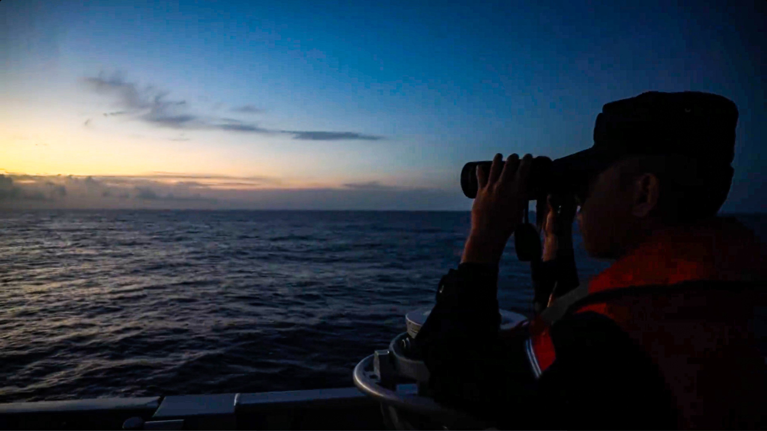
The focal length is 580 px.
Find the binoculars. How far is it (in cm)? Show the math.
Pixel: (536, 182)
Opposite edges: (461, 177), (565, 182)
Size in the image = √((565 - 461)² + (182 - 177)²) = 104 px
True size ≈ 17.9 cm
Distance = focal length × true size / size in the image = 580 × 17.9 / 104 = 99.8 cm
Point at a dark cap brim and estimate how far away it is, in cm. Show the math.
Pixel: (581, 166)
Opposite edges: (554, 180), (617, 152)
Size in the image = √((617 - 554)² + (180 - 152)²) = 69 px
True size ≈ 11.2 cm
Distance = focal length × true size / size in the image = 580 × 11.2 / 69 = 94.1 cm
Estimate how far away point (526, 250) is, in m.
1.05
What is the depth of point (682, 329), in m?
0.77
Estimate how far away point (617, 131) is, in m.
0.90
